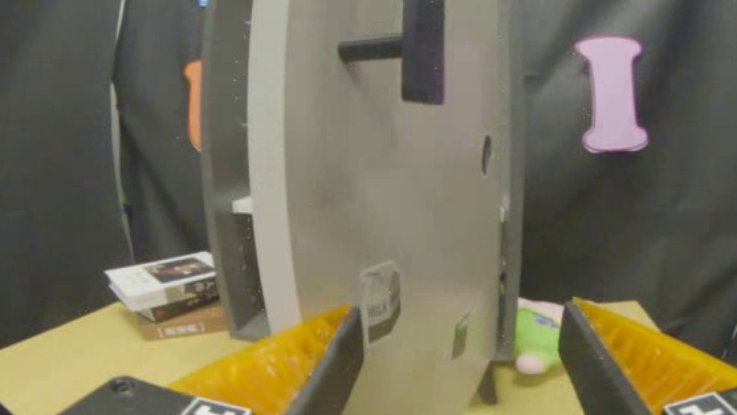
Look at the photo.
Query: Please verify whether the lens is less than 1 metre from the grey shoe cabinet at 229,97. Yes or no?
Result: yes
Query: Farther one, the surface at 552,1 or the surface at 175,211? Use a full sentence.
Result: Checking the surface at 552,1 against the surface at 175,211, the farther from the camera turns out to be the surface at 175,211.
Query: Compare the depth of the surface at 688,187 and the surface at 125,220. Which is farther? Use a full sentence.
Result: Comparing how far the surface at 688,187 and the surface at 125,220 are from the camera, the farther is the surface at 125,220.
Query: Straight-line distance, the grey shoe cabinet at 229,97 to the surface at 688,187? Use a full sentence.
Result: The estimated distance from the surface at 688,187 to the grey shoe cabinet at 229,97 is 1.040 metres.
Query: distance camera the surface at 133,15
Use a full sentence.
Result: Measured from the camera, the surface at 133,15 is 1.075 metres away.
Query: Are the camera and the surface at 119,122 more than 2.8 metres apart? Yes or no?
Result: no
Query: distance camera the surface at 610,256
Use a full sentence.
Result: In camera coordinates, the surface at 610,256 has a depth of 0.969 metres.
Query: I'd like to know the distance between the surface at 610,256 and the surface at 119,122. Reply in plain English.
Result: Straight-line distance, the surface at 610,256 to the surface at 119,122: 1.439 metres.
